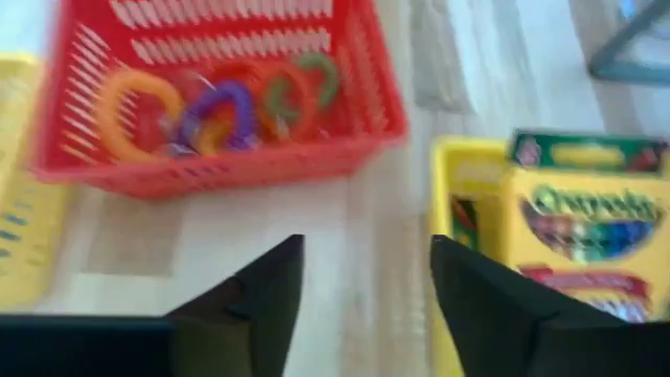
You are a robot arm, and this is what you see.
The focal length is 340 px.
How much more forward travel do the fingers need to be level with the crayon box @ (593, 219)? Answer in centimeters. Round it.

3 centimeters

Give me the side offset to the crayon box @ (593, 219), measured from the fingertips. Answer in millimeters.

98 millimeters right

